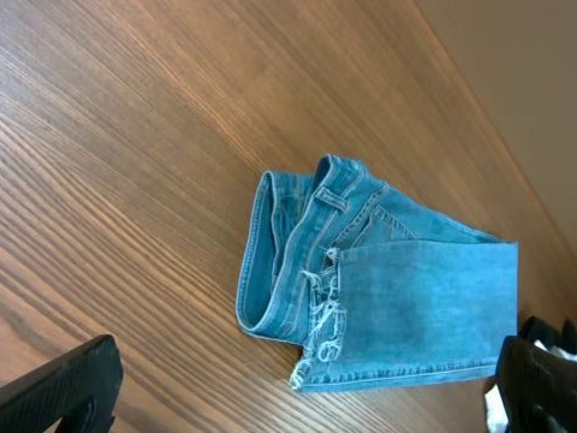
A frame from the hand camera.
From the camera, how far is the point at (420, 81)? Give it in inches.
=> 22.0 in
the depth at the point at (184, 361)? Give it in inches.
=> 14.6 in
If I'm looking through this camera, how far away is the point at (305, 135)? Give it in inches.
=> 17.8 in
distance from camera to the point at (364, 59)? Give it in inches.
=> 19.9 in
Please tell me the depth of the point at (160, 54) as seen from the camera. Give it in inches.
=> 14.7 in
